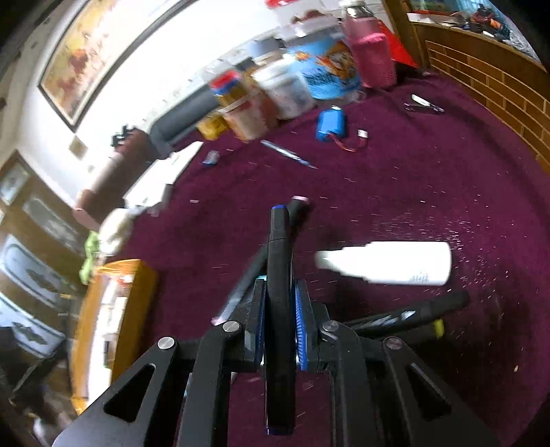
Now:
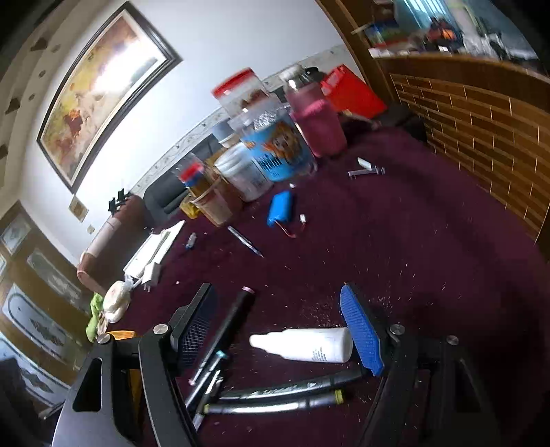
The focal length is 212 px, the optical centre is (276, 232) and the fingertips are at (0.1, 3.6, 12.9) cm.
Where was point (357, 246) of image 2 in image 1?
[428, 168]
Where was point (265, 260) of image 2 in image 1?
[317, 171]
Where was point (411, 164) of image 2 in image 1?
[468, 110]
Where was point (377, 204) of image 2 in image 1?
[441, 136]
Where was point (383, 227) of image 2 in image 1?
[452, 157]
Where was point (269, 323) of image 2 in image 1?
[333, 239]
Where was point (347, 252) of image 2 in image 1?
[418, 171]
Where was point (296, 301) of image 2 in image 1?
[366, 215]
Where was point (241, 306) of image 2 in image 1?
[293, 219]
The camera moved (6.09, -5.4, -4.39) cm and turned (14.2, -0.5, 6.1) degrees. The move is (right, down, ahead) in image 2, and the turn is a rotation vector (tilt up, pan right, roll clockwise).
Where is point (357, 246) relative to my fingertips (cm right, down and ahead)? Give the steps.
Match in image 1: (428, 168)
Lens distortion: too large to triangulate
Estimated depth ~ 22.3 cm
Right of the camera ~ 9.0 cm
Down from the camera ~ 1.5 cm
From the fingertips = (right, down, depth) - fingertips = (9.0, 1.5, 22.3) - (0.1, 3.6, 12.9) = (8.9, -2.1, 9.4) cm
Between the fingers? no
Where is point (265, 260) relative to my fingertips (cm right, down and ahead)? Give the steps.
Match in image 1: (317, 171)
Lens distortion: small
Corrected for the turn = (317, 171) rotated by (-14.2, 0.5, -6.1) degrees = (313, 221)
Parallax in x = 313 - 265 = 48 px
Pixels from centre = 313 - 276 = 37 px
Depth = (focal length * move right - pixels from centre * move ahead) / parallax = (212 * 6.09 - 37 * (-4.39)) / 48 = (1291.08 - (-162.43)) / 48 = 1453.51 / 48 = 30.3 cm
Right of the camera = (x - centre x) * depth / focal length = (265 - 276) * 30.3 / 212 = -1.6 cm
Down from the camera = (y - centre y) * depth / focal length = (260 - 232) * 30.3 / 212 = 4.0 cm
From the fingertips = (right, down, depth) - fingertips = (-1.6, 4.0, 30.3) - (0.1, 3.6, 12.9) = (-1.7, 0.4, 17.4) cm
Between the fingers? no
